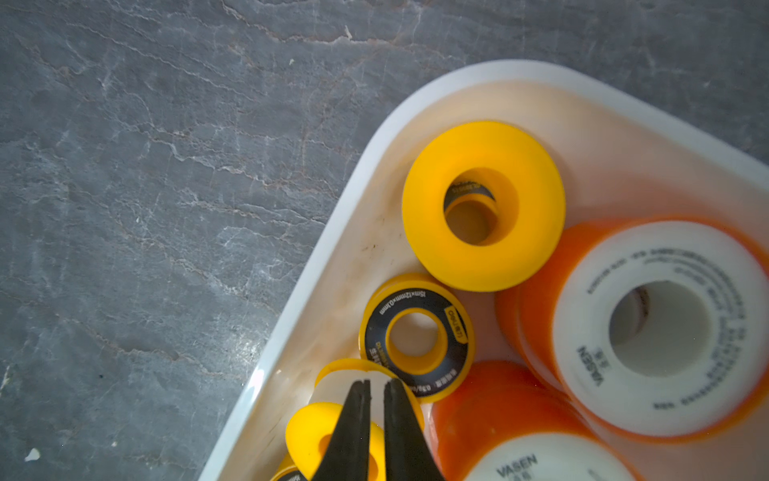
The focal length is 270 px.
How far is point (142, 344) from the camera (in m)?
0.160
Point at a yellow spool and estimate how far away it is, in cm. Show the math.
Location: (490, 154)
Edges: (402, 206), (564, 206)
Apparent size = 564 - 402 = 162 px
True size ≈ 5.8 cm
Depth = focal length * true size / apparent size = 270 * 5.8 / 162 = 9.7 cm
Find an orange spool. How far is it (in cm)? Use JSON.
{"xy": [639, 316], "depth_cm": 11.2}
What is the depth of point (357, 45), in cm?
15.0
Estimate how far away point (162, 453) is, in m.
0.159
